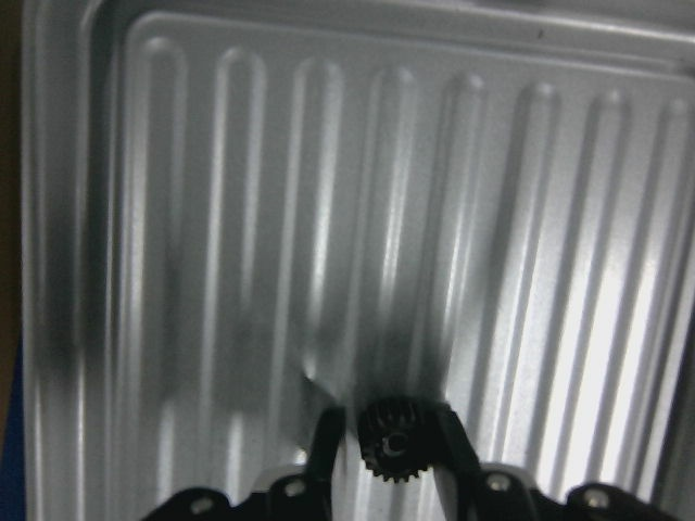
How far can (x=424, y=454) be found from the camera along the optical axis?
0.147 meters

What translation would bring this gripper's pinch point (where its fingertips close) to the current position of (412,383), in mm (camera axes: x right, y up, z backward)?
(7, 21, 9)

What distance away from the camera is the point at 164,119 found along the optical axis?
0.442 feet

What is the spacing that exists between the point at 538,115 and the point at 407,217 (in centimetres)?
4.5

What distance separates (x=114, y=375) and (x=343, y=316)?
0.223ft

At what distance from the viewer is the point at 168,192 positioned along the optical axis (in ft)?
0.453

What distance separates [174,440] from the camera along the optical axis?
150 millimetres

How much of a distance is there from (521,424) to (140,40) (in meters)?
0.154

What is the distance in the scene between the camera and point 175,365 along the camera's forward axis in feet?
0.481

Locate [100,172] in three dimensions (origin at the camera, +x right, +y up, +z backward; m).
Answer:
(-0.067, 0.024, -0.135)

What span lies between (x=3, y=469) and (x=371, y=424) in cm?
11.2

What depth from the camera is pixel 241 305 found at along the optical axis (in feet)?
0.474

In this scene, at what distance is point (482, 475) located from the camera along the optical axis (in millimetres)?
115

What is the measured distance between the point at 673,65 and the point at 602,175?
0.115 ft

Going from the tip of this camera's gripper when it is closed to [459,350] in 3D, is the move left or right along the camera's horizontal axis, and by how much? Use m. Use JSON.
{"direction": "right", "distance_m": 0.021}

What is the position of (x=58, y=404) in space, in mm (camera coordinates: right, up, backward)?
(-82, -40, -141)

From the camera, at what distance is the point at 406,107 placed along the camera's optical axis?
0.137 metres

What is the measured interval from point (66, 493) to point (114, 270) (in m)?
0.068

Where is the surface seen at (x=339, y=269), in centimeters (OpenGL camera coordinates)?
(-0.3, -0.3, -14.4)

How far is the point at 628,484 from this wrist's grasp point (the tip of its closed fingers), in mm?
79

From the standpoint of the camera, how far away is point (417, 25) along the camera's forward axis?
5.27 inches
